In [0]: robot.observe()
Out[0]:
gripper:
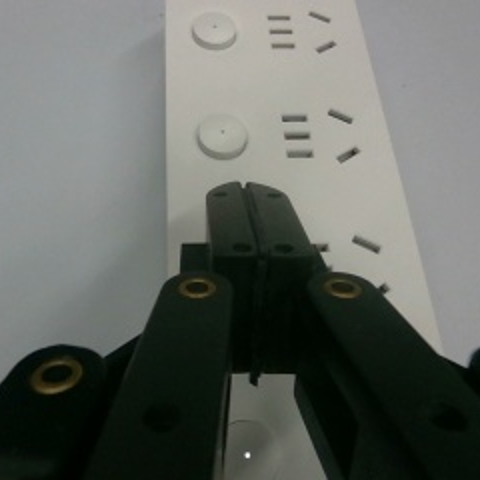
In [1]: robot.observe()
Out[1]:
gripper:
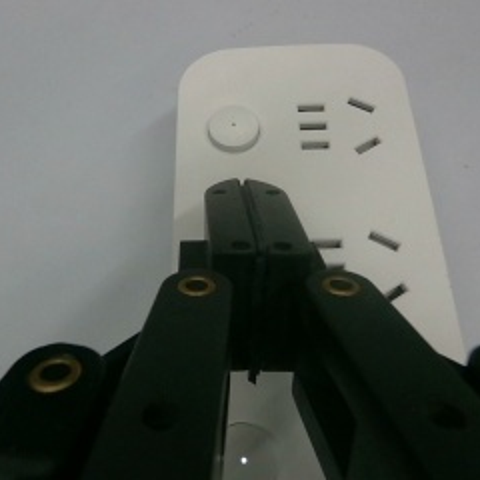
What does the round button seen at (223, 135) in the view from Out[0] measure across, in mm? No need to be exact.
15 millimetres
